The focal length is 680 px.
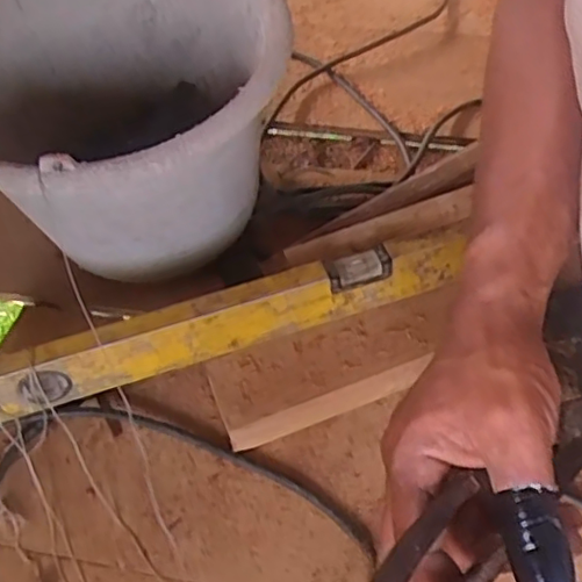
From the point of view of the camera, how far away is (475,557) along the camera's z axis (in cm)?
32.7

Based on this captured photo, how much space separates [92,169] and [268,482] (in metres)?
0.254

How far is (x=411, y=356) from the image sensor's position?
513 mm

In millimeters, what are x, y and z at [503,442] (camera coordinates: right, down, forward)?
(89, 63, 294)

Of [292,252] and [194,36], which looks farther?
[194,36]

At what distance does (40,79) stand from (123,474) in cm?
33.5

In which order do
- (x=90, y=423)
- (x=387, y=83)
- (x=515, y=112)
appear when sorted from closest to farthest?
1. (x=515, y=112)
2. (x=90, y=423)
3. (x=387, y=83)

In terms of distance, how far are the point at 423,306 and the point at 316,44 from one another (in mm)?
390

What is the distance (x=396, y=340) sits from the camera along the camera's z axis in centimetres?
51.8

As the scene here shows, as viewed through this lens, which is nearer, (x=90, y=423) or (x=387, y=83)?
(x=90, y=423)

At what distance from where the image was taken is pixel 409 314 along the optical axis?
0.533 metres

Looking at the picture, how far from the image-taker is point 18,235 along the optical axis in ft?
2.075

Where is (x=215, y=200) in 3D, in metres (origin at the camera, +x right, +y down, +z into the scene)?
(-0.058, -0.070, 0.520)

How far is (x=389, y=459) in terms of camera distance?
1.016ft

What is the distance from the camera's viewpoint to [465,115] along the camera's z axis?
70.4 cm

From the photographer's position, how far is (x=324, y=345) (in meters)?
0.519

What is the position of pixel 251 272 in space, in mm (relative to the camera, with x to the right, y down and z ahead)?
(-35, -16, 594)

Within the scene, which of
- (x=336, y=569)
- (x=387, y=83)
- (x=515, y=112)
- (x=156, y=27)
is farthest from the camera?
(x=387, y=83)

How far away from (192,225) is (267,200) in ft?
0.402

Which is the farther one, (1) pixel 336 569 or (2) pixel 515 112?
(1) pixel 336 569

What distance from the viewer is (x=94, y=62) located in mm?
593

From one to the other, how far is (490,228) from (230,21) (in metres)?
0.324
